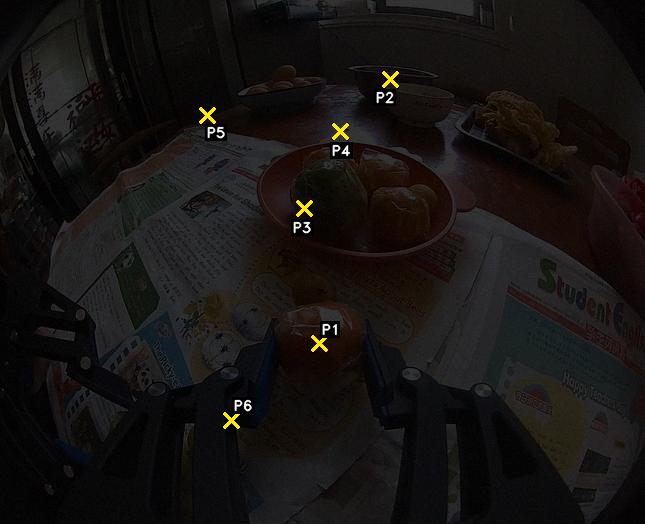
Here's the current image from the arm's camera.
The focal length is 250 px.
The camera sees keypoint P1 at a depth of 3.6 inches.
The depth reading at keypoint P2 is 13.1 inches.
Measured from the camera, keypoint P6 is 2.4 inches away.
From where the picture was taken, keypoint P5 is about 32.5 inches away.
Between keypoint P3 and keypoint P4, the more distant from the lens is keypoint P4.
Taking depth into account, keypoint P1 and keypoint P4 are 12.2 inches apart.
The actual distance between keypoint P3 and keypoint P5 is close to 40.2 inches.
